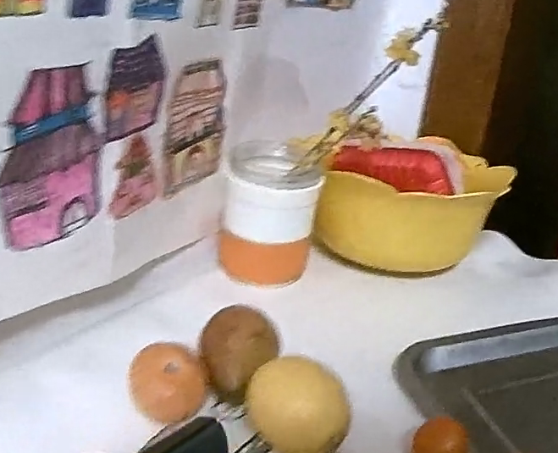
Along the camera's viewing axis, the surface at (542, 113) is 0.836 m out.
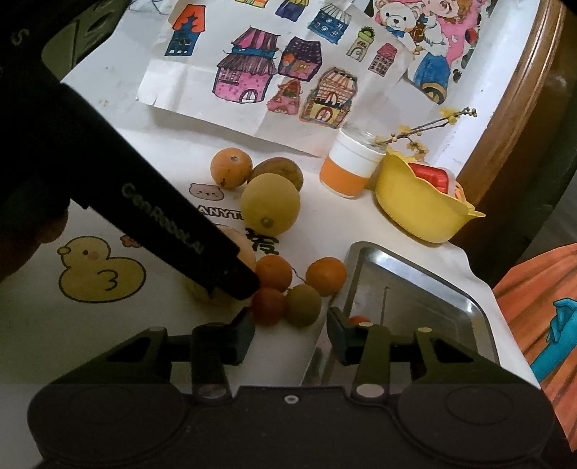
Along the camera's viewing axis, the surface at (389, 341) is 0.081 m out.
